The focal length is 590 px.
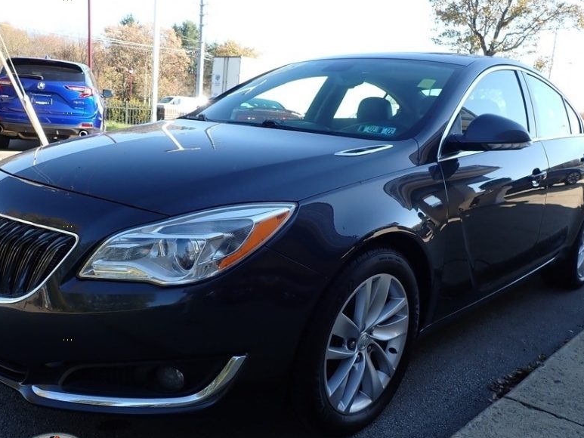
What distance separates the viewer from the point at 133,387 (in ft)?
6.06

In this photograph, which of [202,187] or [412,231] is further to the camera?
[412,231]

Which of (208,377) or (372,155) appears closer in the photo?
(208,377)

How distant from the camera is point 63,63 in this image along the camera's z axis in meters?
9.59

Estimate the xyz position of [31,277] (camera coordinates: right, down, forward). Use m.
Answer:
(-0.83, 0.19, 1.85)

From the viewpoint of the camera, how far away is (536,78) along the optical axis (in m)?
3.99

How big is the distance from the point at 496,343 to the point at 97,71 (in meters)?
54.0

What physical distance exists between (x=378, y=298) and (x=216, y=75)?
2541 cm

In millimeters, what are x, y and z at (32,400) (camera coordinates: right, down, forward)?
(-820, 575, 1835)

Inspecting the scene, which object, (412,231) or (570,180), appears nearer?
(412,231)

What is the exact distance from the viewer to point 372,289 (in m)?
2.27

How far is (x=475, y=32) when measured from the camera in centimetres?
2486

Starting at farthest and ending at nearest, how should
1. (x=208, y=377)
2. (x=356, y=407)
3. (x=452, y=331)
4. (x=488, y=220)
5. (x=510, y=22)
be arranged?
(x=510, y=22) > (x=452, y=331) > (x=488, y=220) > (x=356, y=407) > (x=208, y=377)

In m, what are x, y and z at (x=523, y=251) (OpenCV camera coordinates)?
(1.31, 0.19, 3.40)

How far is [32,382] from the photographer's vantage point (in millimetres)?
1847

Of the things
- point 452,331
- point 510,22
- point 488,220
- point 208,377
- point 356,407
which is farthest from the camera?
point 510,22

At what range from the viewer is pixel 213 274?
1.79m

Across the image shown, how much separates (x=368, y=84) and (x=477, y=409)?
1.72 m

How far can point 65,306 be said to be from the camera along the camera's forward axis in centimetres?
176

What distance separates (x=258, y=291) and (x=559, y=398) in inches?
64.6

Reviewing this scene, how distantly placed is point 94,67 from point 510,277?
5451 centimetres

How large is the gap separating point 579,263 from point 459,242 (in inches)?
93.9

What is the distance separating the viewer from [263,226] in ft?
6.22
